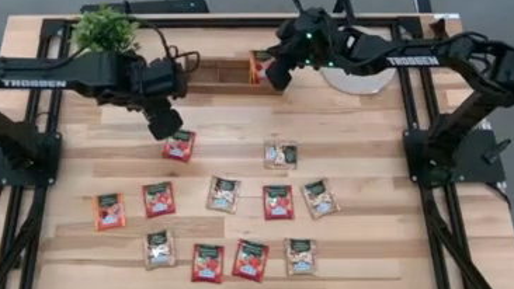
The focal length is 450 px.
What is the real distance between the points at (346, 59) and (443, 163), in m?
0.327
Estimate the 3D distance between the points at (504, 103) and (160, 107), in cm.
59.1
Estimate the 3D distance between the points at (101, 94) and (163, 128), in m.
0.188
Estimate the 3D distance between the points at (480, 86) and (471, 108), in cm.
10.7
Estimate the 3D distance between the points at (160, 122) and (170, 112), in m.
0.027
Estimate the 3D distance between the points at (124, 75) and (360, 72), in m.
0.436
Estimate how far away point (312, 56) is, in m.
0.923
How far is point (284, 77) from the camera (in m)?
0.953
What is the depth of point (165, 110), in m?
0.878
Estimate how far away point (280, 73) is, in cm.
94.3
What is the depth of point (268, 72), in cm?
94.1
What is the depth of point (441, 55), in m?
0.716
